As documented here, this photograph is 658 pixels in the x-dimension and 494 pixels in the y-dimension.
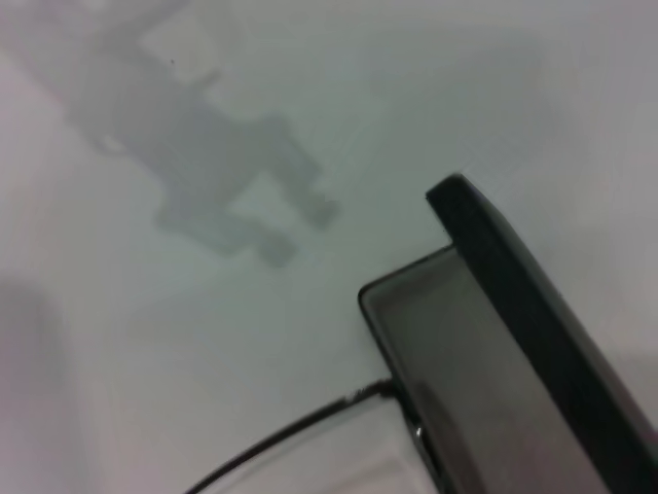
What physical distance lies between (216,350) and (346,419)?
0.225 ft

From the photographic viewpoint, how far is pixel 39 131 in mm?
362

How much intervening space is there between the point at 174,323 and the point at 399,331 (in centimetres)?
10.7

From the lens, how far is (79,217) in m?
0.33

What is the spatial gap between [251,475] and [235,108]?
0.20 meters

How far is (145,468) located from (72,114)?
210 millimetres

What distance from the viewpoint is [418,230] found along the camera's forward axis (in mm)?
303

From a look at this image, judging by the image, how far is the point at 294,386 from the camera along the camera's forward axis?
27.6cm

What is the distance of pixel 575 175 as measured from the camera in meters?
0.31

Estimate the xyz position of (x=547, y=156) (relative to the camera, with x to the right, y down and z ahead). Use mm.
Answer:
(106, -46, 313)

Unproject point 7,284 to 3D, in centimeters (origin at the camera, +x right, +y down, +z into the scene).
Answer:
(-16.6, 1.8, 31.8)

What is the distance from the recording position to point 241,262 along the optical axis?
307 mm

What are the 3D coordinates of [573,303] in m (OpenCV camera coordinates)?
(0.107, 0.025, 0.282)

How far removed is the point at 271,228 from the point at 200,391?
0.09 metres

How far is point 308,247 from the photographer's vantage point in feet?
1.00

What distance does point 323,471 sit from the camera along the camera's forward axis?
259 millimetres

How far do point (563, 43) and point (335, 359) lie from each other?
211mm

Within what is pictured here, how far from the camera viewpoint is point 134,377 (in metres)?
0.29
